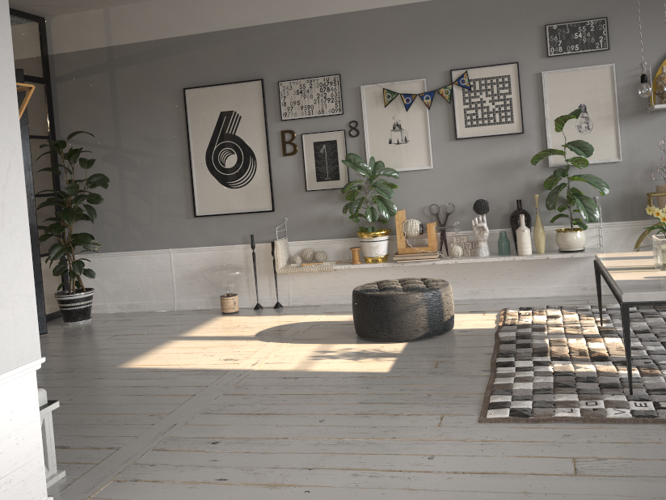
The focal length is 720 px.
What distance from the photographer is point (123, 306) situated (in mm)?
7206

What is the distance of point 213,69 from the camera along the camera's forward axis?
6.67 m

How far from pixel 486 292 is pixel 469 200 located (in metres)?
0.81

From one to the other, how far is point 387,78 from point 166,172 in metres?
2.34

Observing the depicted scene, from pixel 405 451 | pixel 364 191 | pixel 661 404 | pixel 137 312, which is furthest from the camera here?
pixel 137 312

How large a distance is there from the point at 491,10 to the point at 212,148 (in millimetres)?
2826

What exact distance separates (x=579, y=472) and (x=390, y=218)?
3.85m

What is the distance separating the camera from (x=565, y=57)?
5.83 m

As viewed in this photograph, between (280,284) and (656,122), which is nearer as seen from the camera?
(656,122)

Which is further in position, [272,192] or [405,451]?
[272,192]

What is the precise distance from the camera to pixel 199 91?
22.0 feet

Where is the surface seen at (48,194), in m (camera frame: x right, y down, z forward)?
(-2.81, -0.55, 7.09)

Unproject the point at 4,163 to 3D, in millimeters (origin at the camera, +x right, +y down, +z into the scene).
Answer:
(-1164, -306, 2536)

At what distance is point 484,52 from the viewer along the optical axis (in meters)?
5.99

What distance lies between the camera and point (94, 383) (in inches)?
181

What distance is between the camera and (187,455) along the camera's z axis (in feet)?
10.7

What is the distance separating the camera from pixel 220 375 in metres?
4.53

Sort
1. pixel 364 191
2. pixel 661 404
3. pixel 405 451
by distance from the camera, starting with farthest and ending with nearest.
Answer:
pixel 364 191, pixel 661 404, pixel 405 451

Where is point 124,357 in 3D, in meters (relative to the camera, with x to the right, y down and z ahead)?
(-1.50, 0.76, 5.26)

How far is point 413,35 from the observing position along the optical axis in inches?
242

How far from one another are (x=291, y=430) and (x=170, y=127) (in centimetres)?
420

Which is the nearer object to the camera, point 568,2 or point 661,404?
point 661,404

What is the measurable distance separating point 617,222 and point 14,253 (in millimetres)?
4792
